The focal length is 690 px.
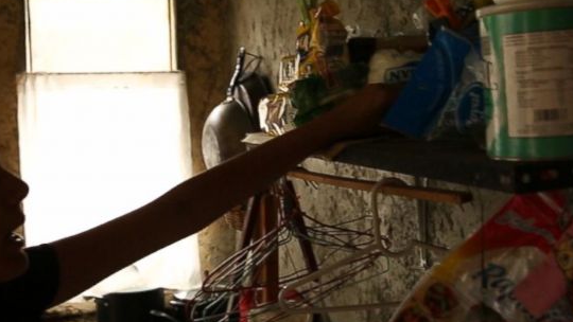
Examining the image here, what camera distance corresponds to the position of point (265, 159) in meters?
1.08

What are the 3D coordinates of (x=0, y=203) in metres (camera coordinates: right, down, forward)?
(-0.40, 0.06, 0.94)

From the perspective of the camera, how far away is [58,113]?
2.72 metres

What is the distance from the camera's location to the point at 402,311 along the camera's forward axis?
2.69 ft

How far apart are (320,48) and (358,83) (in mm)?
127

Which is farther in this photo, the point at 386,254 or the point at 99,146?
the point at 99,146

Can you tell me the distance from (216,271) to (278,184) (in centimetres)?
29

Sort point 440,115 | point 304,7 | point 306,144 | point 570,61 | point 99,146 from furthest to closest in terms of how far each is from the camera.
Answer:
point 99,146
point 304,7
point 306,144
point 440,115
point 570,61

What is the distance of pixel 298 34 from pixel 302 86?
0.80 feet

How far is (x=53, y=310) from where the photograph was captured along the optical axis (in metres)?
2.85

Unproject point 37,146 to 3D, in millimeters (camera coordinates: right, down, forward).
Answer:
(-994, -56, 2693)

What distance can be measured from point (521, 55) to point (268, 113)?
95 centimetres

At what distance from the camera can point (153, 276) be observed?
288cm

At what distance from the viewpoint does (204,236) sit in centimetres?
298

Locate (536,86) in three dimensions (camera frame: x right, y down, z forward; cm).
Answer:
(21, -6, 60)

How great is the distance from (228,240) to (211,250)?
0.08 meters

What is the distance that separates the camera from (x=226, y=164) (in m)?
1.13

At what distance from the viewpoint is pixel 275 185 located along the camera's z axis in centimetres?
177

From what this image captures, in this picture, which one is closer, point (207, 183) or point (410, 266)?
point (207, 183)

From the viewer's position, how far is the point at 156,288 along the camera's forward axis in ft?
8.28

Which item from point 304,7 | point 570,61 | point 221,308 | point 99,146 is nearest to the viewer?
point 570,61

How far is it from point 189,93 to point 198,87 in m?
0.05
